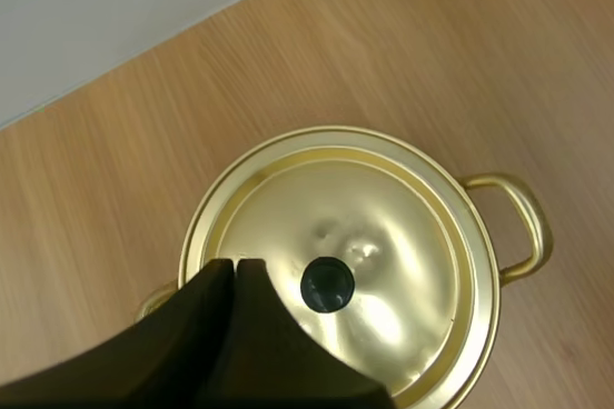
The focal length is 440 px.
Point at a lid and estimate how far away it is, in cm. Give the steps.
Location: (373, 243)
Opposite edges: (226, 172), (492, 338)
Size in the image = sqrt((492 - 226)**2 + (338 - 172)**2) = 314 px
True size ~ 16.3 cm
Depth = focal length * true size / size in the image = 440 * 16.3 / 314 = 22.8 cm
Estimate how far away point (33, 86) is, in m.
0.331
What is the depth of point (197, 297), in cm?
9.3
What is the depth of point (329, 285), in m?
0.210
